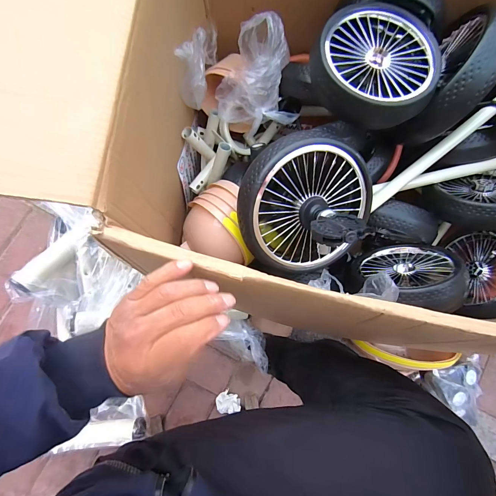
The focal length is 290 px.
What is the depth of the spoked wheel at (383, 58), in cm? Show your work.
Edges: (310, 66), (441, 66)
Real span ≈ 22.3 cm
Apparent span = 441 − 310 = 131 px
Depth = focal length × real span ÷ apparent span = 290 × 22.3 ÷ 131 = 49.4 cm
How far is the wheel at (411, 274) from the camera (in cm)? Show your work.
Edges: (351, 263), (467, 289)
Real span ≈ 24.4 cm
Apparent span = √((467 − 351)² + (289 − 263)²) = 119 px
Depth = focal length × real span ÷ apparent span = 290 × 24.4 ÷ 119 = 59.5 cm
